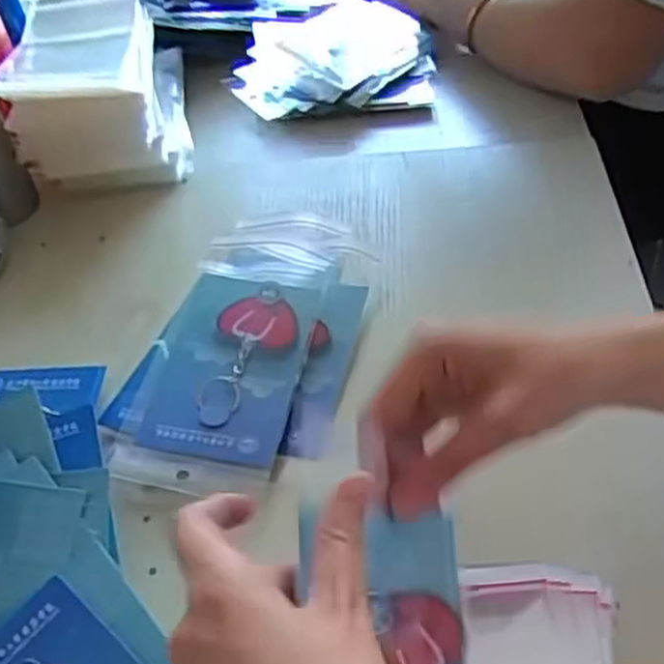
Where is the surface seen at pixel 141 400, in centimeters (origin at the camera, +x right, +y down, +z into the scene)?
(-11.5, 4.3, 47.4)

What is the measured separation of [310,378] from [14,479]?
177 millimetres

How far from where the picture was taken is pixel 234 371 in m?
0.473

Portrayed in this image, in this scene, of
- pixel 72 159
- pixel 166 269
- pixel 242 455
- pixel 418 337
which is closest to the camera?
pixel 418 337

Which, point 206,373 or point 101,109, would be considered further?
point 101,109

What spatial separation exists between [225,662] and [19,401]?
25.9 centimetres

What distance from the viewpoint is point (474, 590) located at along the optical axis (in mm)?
368

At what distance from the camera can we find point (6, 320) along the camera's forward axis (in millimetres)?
583

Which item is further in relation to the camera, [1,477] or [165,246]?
[165,246]

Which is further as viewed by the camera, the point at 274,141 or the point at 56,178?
the point at 274,141

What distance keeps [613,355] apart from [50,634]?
287 millimetres

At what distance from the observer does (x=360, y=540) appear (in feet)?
0.861

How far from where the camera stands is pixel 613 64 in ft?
2.457

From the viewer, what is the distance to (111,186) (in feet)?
2.237

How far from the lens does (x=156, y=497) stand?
42.8 centimetres

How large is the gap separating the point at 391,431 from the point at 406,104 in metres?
0.505

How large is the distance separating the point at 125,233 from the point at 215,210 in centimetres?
7.5

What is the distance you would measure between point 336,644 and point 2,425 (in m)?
0.266

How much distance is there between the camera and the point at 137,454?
0.441 m

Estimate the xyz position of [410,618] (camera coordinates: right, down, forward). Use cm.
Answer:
(3.1, 11.4, 29.7)

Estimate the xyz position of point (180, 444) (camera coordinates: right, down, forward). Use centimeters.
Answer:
(-8.6, 6.5, 44.4)

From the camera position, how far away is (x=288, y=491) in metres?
0.433

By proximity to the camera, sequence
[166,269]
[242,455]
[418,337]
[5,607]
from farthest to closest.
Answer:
[166,269]
[242,455]
[5,607]
[418,337]
